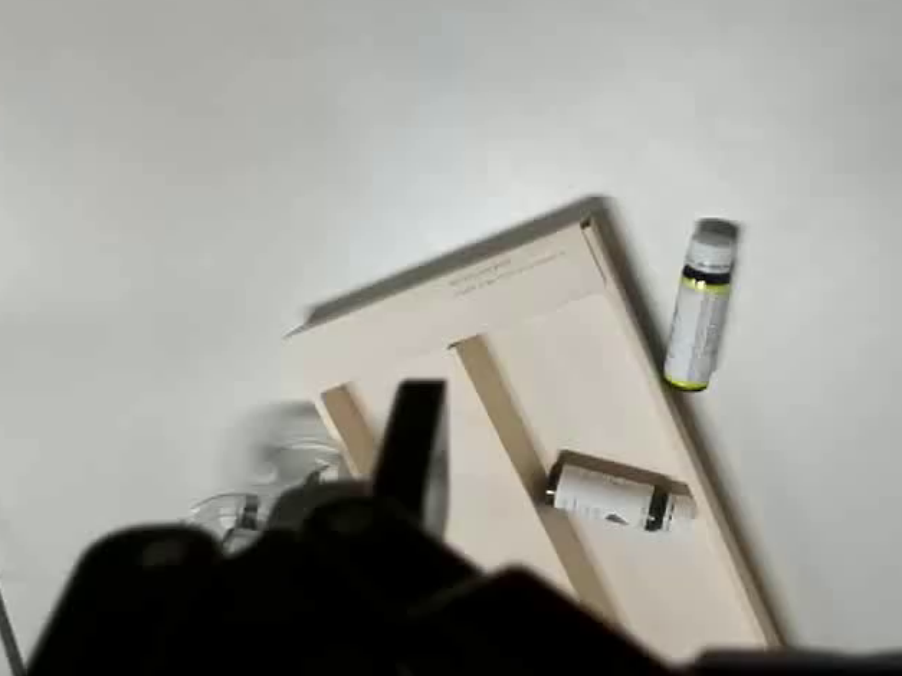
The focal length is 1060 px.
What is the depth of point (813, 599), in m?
0.586
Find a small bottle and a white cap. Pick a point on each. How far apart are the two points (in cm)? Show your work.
Small bottle: at (702, 298), depth ≈ 52.6 cm
White cap: at (715, 233), depth ≈ 52.0 cm
Difference in the image plane ≈ 3.2 cm
Depth difference = 52.6 - 52.0 = 0.6 cm
Straight-line distance = √(difference in the image plane² + depth difference²) = √(3.2² + 0.6²) = 3.3 cm
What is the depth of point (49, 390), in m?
0.649
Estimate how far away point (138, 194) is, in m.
0.585
